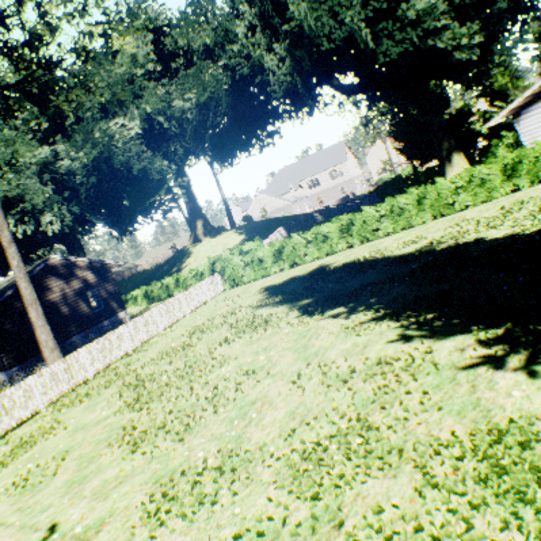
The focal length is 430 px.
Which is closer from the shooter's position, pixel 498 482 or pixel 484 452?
pixel 498 482

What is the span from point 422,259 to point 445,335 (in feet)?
24.3

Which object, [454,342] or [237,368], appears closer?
[454,342]

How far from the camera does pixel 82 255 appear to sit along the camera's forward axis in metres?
42.0

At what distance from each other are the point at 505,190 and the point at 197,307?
18016 mm

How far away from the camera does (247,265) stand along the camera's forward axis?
28240 millimetres

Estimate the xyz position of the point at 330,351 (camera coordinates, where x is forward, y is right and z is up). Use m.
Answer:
(10.74, 1.35, -1.84)

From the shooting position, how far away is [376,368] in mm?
8915

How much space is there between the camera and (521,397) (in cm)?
633

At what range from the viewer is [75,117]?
120 ft

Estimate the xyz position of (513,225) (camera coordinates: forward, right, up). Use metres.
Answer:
(15.40, 8.12, 1.62)

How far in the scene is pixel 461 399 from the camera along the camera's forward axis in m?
6.82

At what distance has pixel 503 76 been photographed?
44.9 meters

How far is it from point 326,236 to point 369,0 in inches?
565

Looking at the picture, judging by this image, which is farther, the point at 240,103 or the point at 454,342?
the point at 240,103

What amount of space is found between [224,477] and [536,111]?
989 inches

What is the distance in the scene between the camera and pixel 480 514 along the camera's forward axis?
15.5ft

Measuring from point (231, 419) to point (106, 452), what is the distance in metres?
3.20

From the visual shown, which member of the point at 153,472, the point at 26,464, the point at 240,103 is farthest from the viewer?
the point at 240,103

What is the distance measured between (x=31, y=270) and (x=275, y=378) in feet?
75.1

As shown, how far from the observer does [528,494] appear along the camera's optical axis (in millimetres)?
4829

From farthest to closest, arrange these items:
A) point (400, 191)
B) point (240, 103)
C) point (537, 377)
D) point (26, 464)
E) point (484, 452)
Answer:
point (400, 191)
point (240, 103)
point (26, 464)
point (537, 377)
point (484, 452)

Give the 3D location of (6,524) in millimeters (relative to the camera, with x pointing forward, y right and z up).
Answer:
(8530, -5066, -4770)
